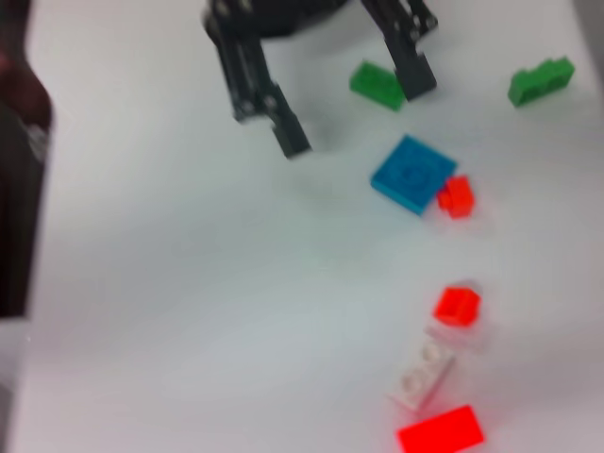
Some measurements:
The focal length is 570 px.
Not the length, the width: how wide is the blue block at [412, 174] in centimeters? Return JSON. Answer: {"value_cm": 3.0}
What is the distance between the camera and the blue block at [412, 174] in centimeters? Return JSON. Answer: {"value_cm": 28.4}
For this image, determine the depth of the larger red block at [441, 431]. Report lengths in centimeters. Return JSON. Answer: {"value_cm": 23.2}
